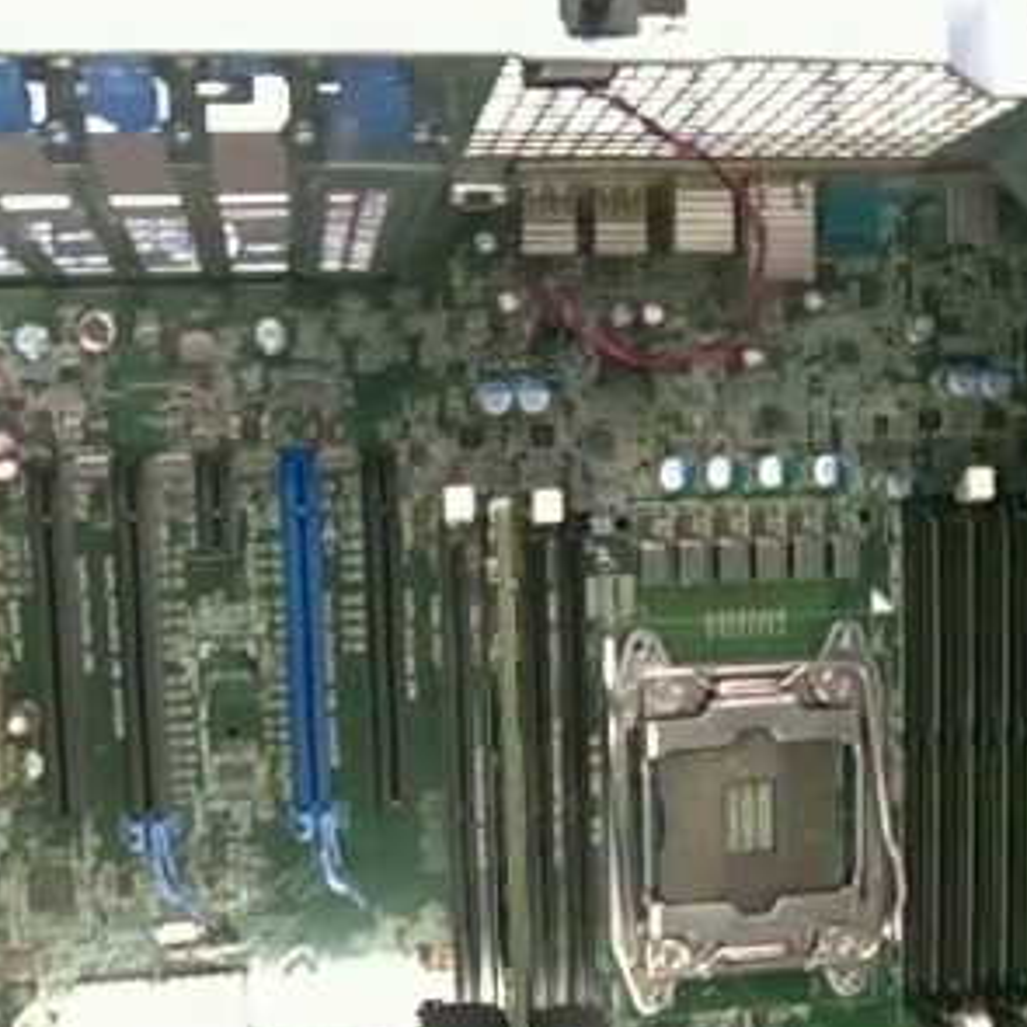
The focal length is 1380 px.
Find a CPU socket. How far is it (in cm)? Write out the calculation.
Location: (753, 823)
Opposite edges: (742, 667), (759, 970)
Size in pixels = √((759 - 742)² + (970 - 667)²) = 303 px
Real size ≈ 8.2 cm
Depth = focal length × real size / size in pixels = 1380 × 8.2 / 303 = 37.3 cm
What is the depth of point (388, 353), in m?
0.350
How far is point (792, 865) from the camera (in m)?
0.371
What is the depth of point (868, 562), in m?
0.369
